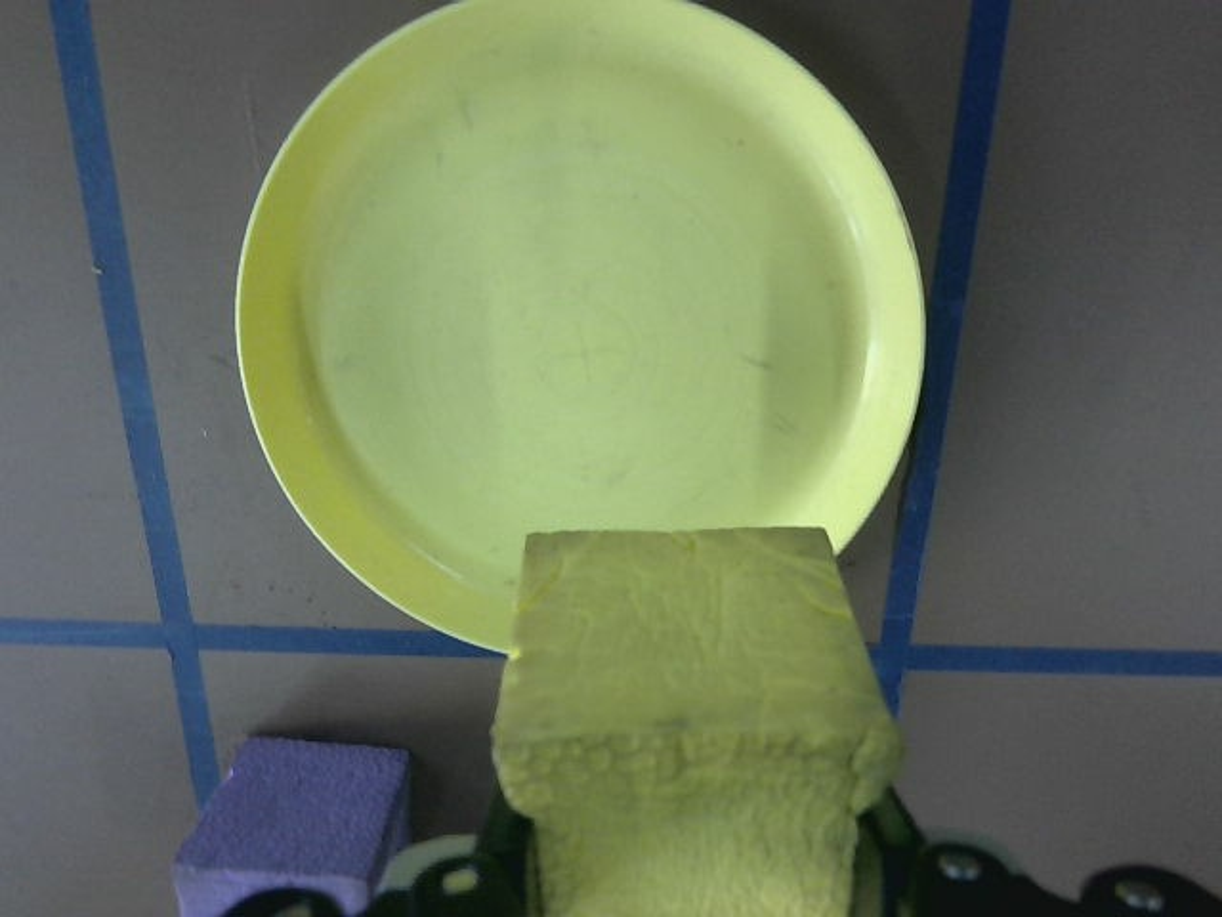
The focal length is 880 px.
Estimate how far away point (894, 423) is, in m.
0.247
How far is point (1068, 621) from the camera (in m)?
0.289
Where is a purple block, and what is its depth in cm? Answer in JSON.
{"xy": [302, 812], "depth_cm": 27.9}
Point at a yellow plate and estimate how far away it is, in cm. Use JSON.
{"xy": [579, 272], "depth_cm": 24.6}
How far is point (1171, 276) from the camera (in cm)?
24.8
